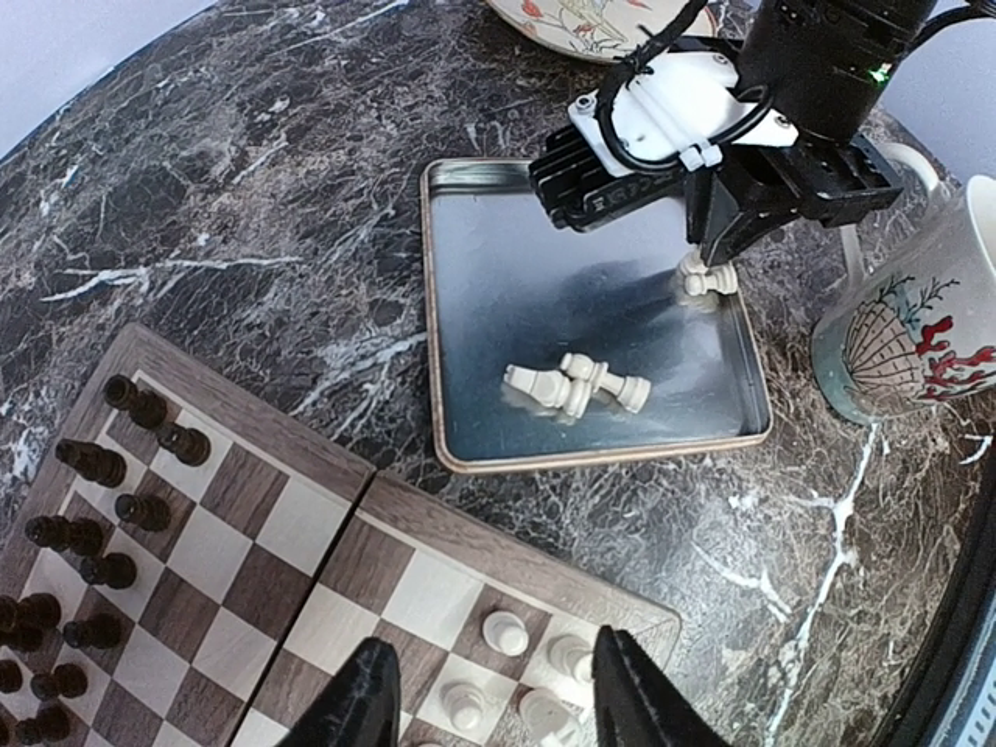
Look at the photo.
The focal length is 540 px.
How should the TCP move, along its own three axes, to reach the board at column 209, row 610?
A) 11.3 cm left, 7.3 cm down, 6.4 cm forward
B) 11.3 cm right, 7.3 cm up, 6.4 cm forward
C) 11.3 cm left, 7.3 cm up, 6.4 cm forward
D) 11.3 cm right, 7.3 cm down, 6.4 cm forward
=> A
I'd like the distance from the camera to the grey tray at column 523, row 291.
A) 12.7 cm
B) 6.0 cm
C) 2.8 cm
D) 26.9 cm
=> D
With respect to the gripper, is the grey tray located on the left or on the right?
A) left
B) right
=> B
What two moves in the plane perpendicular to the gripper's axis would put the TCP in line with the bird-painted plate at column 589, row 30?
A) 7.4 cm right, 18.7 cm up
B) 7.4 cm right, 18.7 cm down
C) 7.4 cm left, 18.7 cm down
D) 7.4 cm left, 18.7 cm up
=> A
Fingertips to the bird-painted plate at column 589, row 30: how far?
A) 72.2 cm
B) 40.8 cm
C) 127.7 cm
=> B
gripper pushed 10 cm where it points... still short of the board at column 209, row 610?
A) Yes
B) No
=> B
